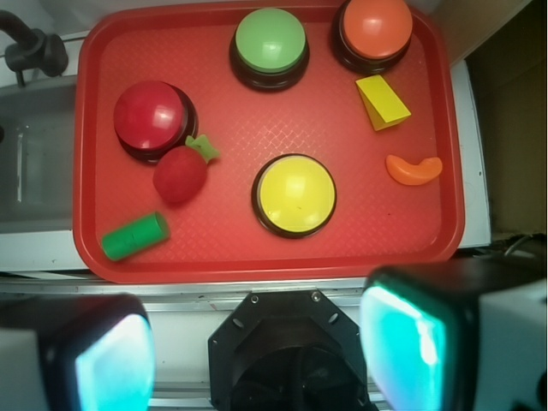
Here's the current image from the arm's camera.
Please give distance of the point at 430,60 from the yellow wedge at 382,101. Report lengths in meters.
=> 0.087 m
Is the gap between the camera and the red button at 151,116 smaller than 0.18 m?
=> no
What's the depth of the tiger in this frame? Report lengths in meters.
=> I don't see any tiger in this image.
Could you tell me how far apart the point at 238,176 and the point at 509,224 really are? Report lengths in meters.
=> 0.296 m
What's the range from the camera to the point at 360,92? Report lengths in meters.
=> 0.300 m
Point to a green cylinder, then give the depth in meters.
=> 136,235, 0.263 m
matte red strawberry toy visible?
=> yes
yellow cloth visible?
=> no
